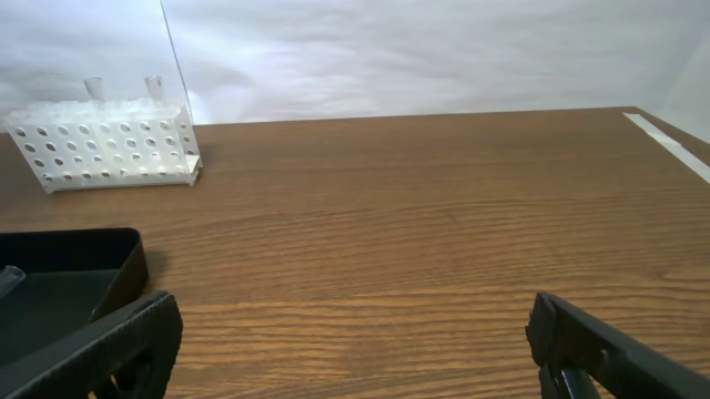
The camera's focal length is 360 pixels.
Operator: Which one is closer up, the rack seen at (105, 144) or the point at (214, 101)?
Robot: rack seen at (105, 144)
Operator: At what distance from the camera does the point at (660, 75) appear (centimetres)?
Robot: 60.9
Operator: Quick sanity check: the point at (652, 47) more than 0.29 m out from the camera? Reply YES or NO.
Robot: YES
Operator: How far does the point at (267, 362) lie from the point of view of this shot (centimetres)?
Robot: 25.8
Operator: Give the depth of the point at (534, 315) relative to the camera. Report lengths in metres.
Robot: 0.097
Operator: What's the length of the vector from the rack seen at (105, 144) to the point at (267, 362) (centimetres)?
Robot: 32.3
